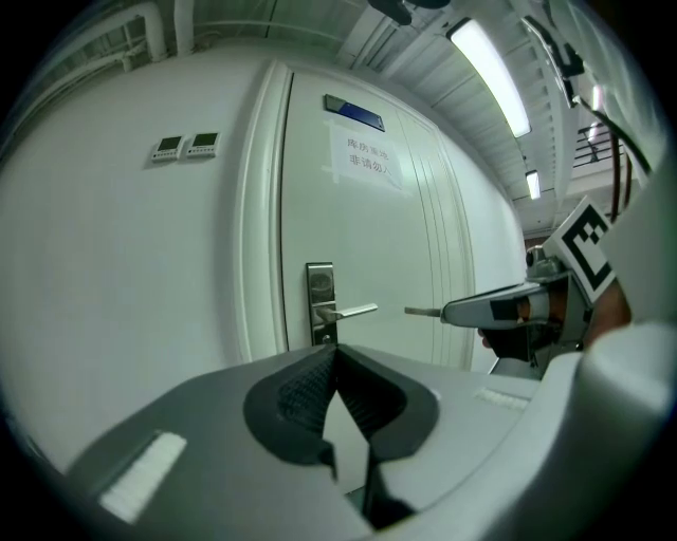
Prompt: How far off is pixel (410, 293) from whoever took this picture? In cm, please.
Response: 52.4

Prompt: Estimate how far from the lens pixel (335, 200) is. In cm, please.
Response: 42.7

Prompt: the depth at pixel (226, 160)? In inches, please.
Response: 12.0

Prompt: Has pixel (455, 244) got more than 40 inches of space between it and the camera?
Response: No.

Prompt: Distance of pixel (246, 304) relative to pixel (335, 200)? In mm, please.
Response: 348

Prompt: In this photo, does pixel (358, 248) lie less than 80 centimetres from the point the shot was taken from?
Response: Yes.

